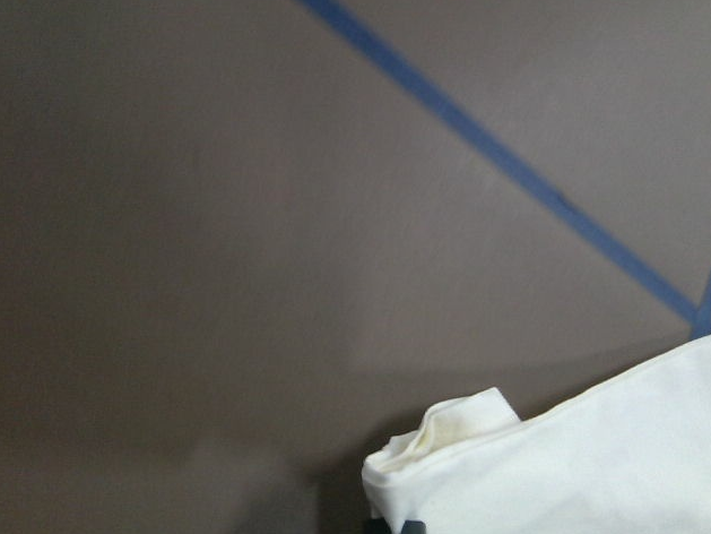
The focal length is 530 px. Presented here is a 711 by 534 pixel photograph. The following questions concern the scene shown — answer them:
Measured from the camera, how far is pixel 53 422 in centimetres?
15.5

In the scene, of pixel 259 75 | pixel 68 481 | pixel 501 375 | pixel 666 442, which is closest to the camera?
pixel 68 481

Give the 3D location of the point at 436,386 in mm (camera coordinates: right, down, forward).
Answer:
(31, 46, 201)

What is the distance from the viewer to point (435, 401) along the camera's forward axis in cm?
20.0

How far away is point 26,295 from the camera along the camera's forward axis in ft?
0.508

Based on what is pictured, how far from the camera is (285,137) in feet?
0.613

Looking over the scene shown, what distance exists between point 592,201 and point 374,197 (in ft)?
0.352

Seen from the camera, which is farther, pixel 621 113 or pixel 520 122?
pixel 621 113

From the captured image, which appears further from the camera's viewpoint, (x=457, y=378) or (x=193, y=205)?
(x=457, y=378)

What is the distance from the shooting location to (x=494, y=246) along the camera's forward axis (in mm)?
215

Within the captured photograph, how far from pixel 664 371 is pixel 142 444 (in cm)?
22.3

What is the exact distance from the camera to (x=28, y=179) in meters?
0.158

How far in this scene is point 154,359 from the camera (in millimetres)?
166

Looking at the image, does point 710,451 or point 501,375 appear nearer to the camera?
point 501,375

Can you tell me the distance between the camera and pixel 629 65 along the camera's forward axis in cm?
25.4

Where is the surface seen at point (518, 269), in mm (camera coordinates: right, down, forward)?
(68, 1, 219)

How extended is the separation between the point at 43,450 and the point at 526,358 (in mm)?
174

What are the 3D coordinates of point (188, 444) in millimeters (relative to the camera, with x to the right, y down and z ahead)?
(-53, 56, 167)

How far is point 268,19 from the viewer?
188 mm

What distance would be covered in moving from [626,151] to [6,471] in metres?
0.273

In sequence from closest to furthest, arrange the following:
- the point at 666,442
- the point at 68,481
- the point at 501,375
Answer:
the point at 68,481 → the point at 501,375 → the point at 666,442

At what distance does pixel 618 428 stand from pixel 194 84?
0.220 m

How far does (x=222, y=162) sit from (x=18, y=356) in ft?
0.279
